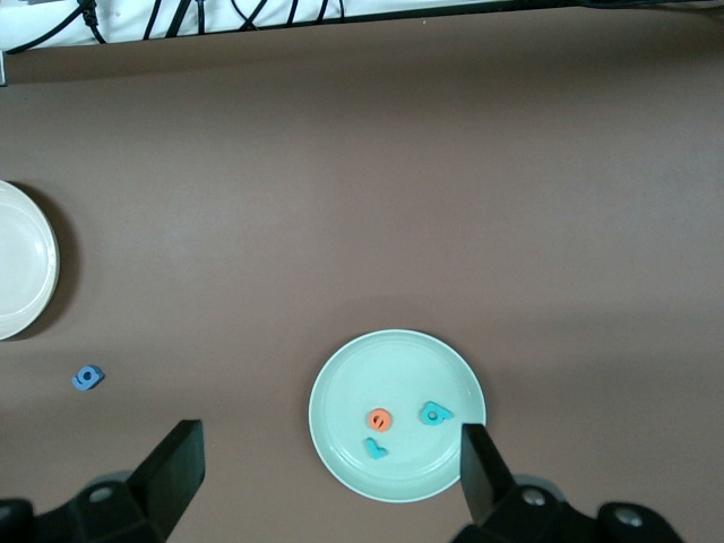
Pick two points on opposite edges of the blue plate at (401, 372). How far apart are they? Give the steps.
Physical size: about 19.8 cm
Edges: (358, 492), (430, 336)
Apparent size = sqrt((430 - 358)^2 + (492 - 336)^2) = 172 px
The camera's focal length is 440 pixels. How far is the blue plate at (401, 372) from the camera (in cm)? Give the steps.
Depth = focal length * physical size / apparent size = 440 * 19.8 / 172 = 50.7 cm
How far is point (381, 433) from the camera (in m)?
0.510
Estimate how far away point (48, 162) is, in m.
0.529
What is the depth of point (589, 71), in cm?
48.5
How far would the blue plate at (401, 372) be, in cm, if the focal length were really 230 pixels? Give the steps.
Depth = focal length * physical size / apparent size = 230 * 19.8 / 172 = 26.5 cm
